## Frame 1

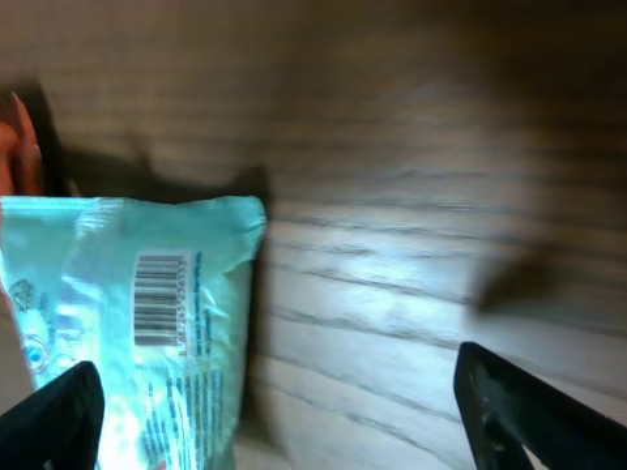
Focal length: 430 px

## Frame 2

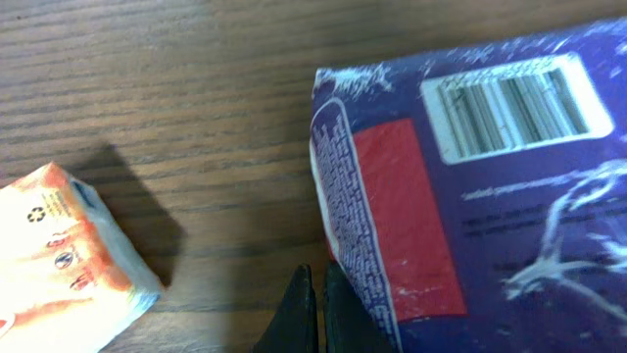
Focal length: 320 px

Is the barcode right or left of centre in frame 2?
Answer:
right
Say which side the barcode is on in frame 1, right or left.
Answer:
left
